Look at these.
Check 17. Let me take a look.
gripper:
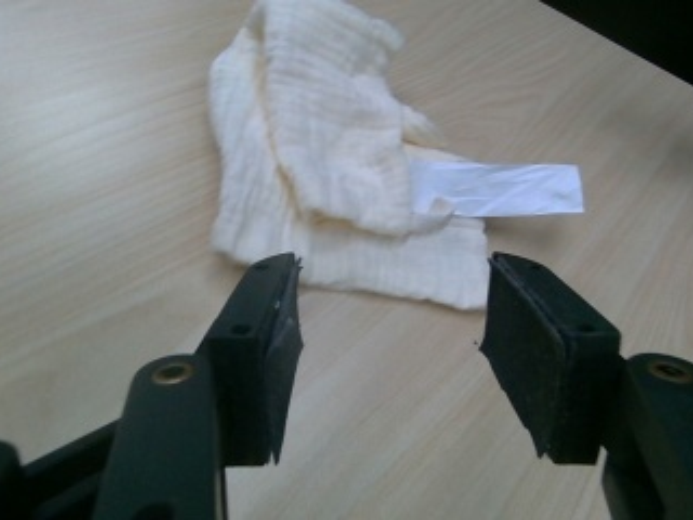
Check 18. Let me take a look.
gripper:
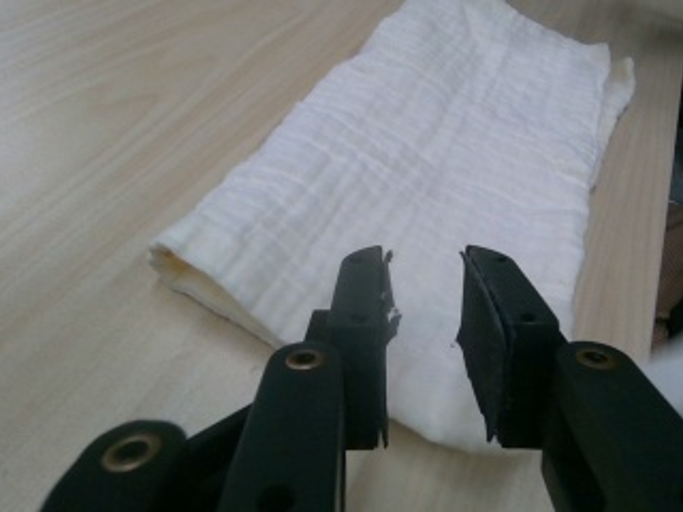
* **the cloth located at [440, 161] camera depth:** 22 cm
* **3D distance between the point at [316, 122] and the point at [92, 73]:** 11 cm
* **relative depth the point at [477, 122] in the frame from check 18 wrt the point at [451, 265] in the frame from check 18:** 5 cm
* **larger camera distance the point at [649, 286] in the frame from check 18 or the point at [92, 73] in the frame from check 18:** the point at [92, 73] in the frame from check 18
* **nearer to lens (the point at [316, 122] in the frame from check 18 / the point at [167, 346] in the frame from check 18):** the point at [167, 346] in the frame from check 18
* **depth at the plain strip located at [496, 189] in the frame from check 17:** 25 cm
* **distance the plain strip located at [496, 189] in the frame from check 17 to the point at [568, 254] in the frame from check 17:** 6 cm
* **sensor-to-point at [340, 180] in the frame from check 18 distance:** 20 cm
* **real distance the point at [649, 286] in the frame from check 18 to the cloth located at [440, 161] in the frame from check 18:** 11 cm
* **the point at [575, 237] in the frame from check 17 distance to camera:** 28 cm
